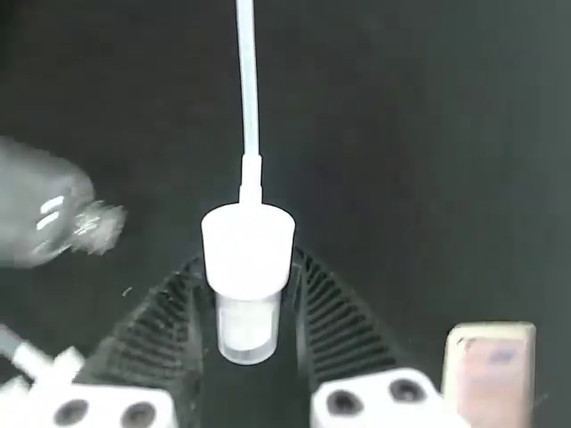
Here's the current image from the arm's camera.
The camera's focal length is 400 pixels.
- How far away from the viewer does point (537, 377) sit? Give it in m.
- 0.316 m
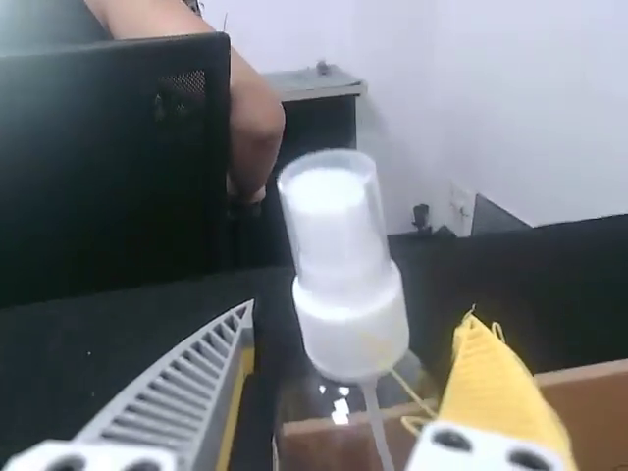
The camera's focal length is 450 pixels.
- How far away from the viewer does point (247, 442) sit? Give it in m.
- 0.212 m
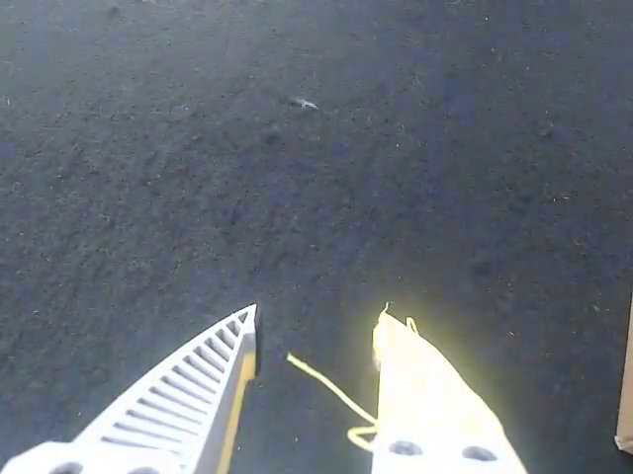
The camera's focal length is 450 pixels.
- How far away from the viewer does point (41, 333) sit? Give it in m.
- 0.195 m
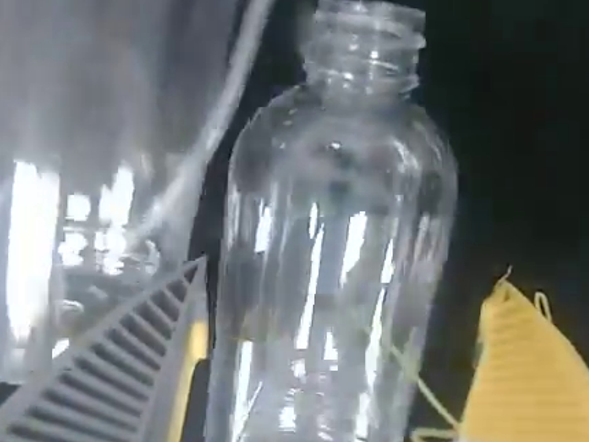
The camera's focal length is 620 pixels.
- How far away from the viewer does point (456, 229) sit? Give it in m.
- 0.144 m
